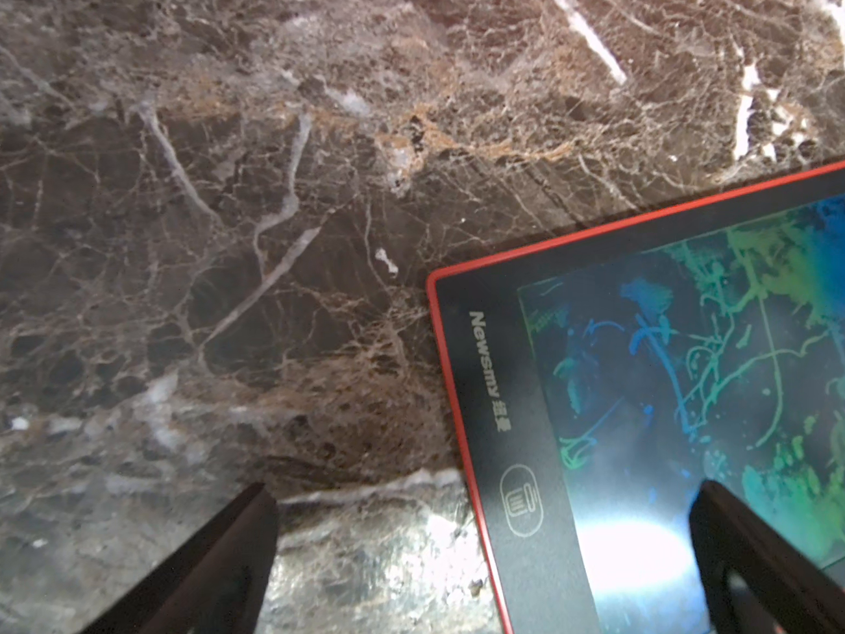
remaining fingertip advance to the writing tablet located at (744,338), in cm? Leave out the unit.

6.6

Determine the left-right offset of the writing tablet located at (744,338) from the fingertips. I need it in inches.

3.8 to the right

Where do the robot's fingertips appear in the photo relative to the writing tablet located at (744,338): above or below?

below

